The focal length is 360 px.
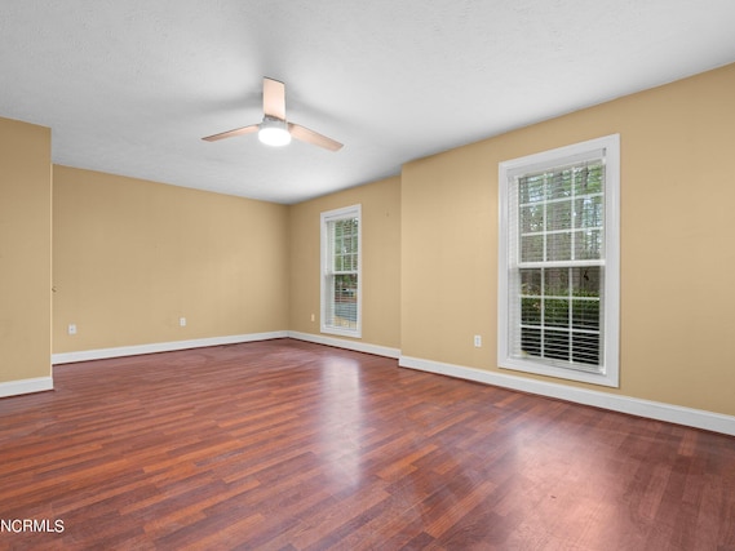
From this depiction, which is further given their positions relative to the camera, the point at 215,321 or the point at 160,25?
the point at 215,321

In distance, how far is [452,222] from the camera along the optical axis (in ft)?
13.9

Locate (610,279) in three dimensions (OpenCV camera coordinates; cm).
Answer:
(207, 3, 310)

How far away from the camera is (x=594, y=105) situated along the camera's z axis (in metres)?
3.20

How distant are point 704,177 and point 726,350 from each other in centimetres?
127

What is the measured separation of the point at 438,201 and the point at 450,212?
22cm

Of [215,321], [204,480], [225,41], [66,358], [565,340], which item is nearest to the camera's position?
[204,480]

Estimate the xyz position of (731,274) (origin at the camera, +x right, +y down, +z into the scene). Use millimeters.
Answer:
(2597, -9, 2605)

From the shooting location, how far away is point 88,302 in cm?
488

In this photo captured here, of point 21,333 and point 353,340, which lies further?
point 353,340

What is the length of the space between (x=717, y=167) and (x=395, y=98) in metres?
2.45

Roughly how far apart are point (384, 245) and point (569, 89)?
3.07 m

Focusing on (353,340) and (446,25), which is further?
(353,340)

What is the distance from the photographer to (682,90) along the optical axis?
110 inches

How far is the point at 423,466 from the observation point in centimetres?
210

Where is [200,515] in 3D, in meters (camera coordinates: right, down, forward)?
(-0.77, 1.11, 1.65)

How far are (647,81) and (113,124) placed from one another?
15.6 ft

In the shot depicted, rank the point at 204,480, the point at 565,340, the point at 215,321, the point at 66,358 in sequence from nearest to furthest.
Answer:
1. the point at 204,480
2. the point at 565,340
3. the point at 66,358
4. the point at 215,321

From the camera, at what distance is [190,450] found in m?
2.29

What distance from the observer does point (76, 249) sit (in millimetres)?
4825

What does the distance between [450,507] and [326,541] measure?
614 millimetres

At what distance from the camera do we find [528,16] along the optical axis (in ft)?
6.97

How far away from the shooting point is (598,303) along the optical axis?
10.6 ft
